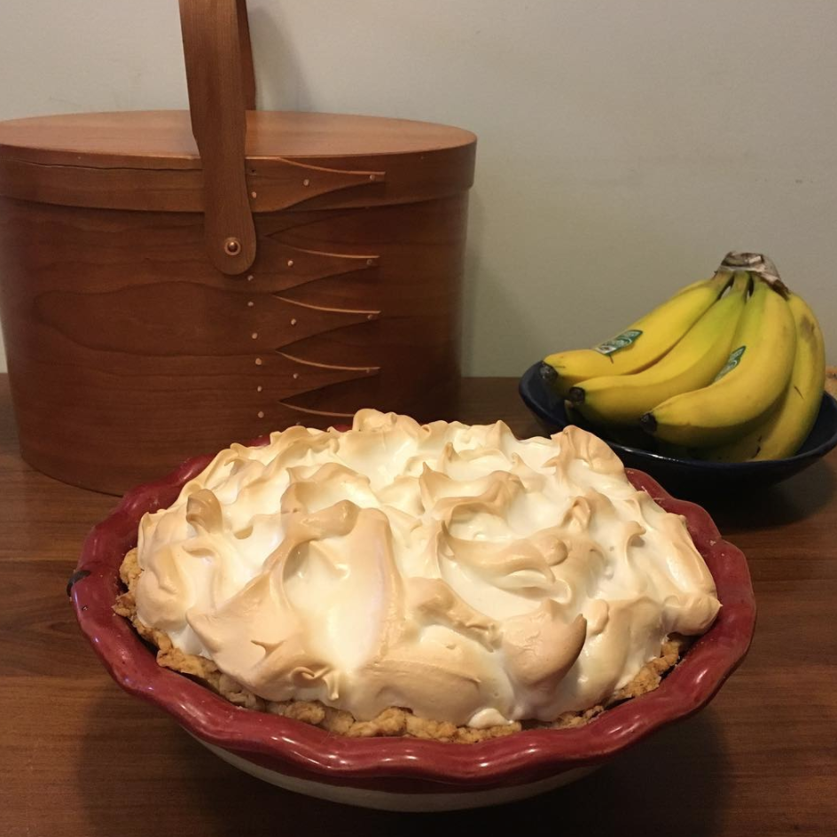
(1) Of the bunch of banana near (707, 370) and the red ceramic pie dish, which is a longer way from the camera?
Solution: The bunch of banana is farther.
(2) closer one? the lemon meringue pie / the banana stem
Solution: It's the lemon meringue pie.
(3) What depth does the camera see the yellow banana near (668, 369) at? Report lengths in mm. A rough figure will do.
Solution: About 824 mm.
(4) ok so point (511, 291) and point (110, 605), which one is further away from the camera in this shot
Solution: Point (511, 291) lies farther out.
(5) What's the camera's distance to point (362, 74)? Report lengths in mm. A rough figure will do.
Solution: 930 mm.
